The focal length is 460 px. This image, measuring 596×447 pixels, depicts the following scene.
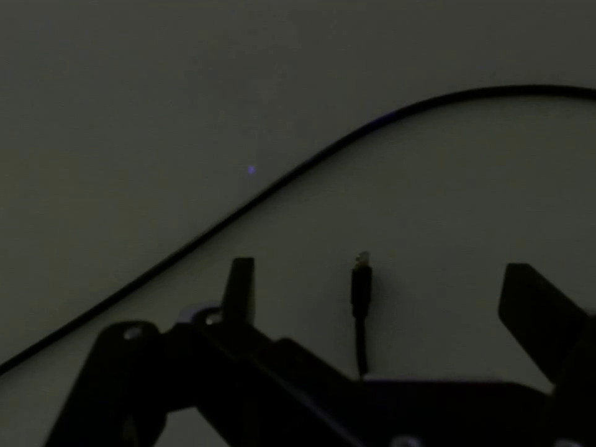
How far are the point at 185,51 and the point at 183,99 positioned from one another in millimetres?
18

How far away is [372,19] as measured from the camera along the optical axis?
0.177 meters

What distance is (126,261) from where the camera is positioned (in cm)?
18.9

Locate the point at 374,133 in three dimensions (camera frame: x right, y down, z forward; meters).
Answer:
(0.031, -0.036, 0.183)

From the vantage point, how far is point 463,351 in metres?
0.192

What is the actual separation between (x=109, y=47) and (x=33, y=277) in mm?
99

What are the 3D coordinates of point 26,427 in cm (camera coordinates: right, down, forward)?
(-11.8, 8.9, 19.8)

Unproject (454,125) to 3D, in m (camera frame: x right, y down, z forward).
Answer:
(0.062, -0.039, 0.182)

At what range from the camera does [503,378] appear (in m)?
0.193

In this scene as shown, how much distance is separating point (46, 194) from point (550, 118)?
8.09 inches

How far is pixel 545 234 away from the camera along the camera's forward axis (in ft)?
0.612

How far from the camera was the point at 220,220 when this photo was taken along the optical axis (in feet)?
0.614

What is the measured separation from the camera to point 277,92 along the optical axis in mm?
181

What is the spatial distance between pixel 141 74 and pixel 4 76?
0.178ft

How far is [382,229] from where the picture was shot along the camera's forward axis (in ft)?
0.614

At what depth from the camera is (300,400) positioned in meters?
0.081

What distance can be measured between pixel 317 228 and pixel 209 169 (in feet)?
0.164
